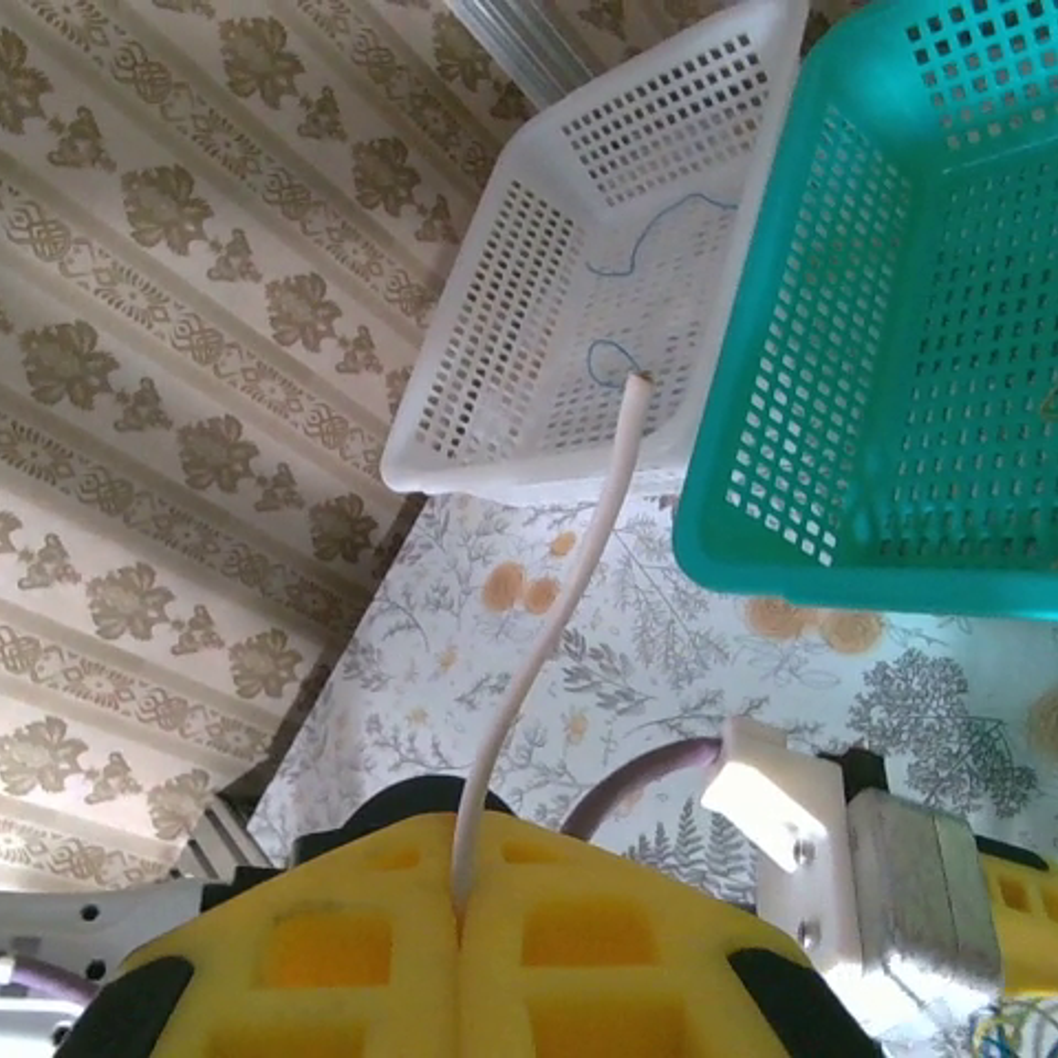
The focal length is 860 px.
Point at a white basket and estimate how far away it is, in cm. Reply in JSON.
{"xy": [605, 186], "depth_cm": 71.0}
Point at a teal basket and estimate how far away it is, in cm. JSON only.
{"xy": [948, 247], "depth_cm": 48.1}
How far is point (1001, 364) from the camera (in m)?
0.426
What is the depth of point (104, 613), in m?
0.692
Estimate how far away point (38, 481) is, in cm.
64.5
